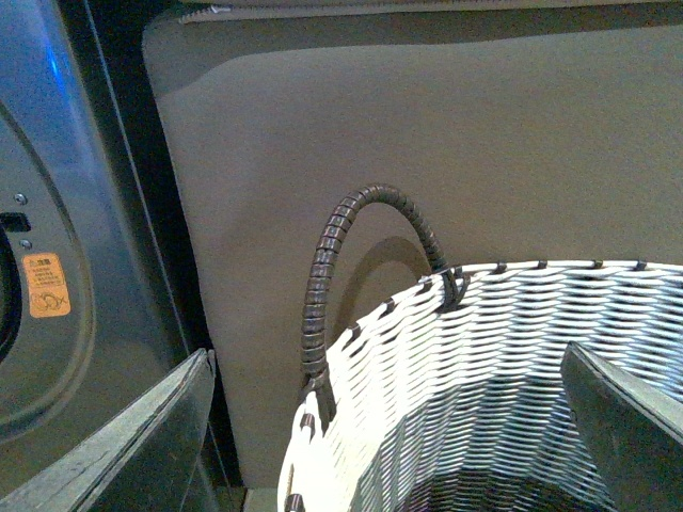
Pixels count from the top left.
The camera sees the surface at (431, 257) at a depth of 0.298 m.
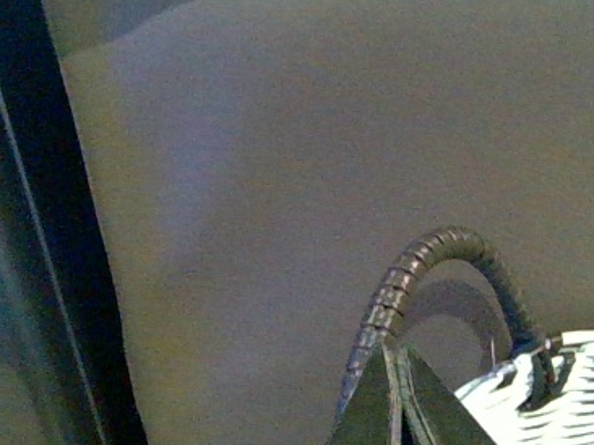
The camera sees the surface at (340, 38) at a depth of 0.243 m.
